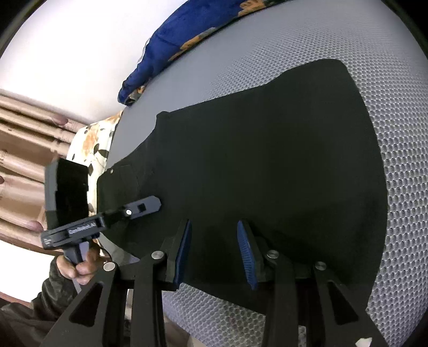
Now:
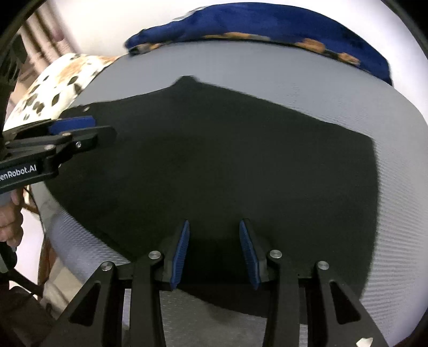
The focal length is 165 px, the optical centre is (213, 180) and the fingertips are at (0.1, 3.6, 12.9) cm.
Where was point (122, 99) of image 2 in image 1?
[133, 152]
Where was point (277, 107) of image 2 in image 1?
[234, 96]
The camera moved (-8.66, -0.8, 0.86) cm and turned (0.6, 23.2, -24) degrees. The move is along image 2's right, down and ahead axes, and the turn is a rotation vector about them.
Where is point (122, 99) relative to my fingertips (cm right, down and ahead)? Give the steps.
In image 1: (133, 152)
Lens distortion: too large to triangulate
Depth by eye ≈ 23.6 cm
Right of the camera ≈ -16.3 cm
Down from the camera ≈ -14.6 cm
Offset = (right, down, depth) − fingertips = (-16.3, -14.6, 23.6) − (0.1, 3.6, 12.9) = (-16.4, -18.2, 10.7) cm
Between the fingers? no
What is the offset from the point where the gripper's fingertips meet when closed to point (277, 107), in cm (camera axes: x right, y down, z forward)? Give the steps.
In image 1: (234, 96)
Lens distortion: large, but it mostly cancels out here
Without the rotation = (234, 96) rotated by (-0.6, -23.2, 24) degrees = (200, 101)
Parallax in x = 200 − 277 = -77 px
Pixels from centre = 200 − 213 = -13 px
Depth = (focal length × move right − pixels from centre × move ahead) ÷ parallax = (165 × (-8.66) − (-13) × 0.86) ÷ (-77) = (-1428.9 − (-11.18)) ÷ (-77) = -1417.72 ÷ (-77) = 18.4 cm
Right of the camera ≈ 8.2 cm
Down from the camera ≈ -9.3 cm
Offset = (right, down, depth) − fingertips = (8.2, -9.3, 18.4) − (0.1, 3.6, 12.9) = (8.1, -12.9, 5.5) cm
Between the fingers? no
